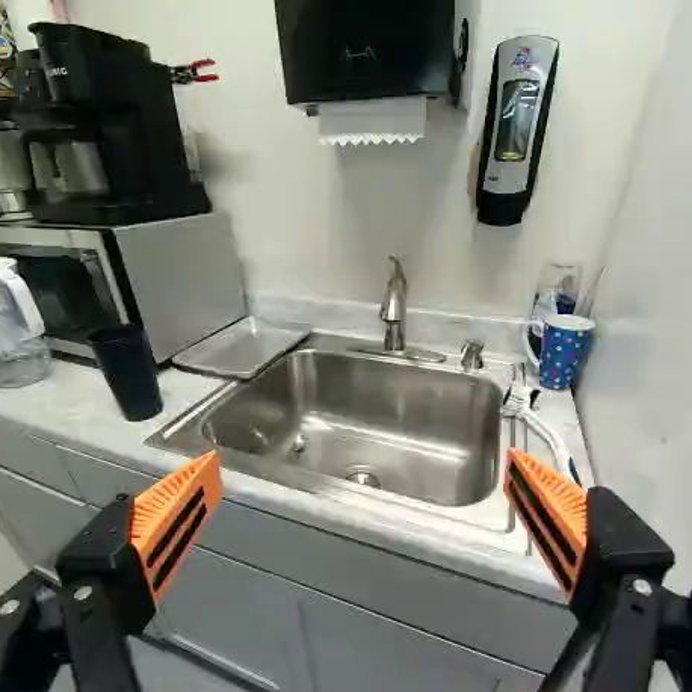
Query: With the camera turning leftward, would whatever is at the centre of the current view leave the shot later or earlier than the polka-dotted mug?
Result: Later
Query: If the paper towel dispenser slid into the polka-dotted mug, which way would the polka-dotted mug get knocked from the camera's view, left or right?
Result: Right
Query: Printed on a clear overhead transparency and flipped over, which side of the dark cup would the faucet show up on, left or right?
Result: Left
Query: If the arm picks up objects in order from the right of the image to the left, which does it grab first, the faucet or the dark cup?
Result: The faucet
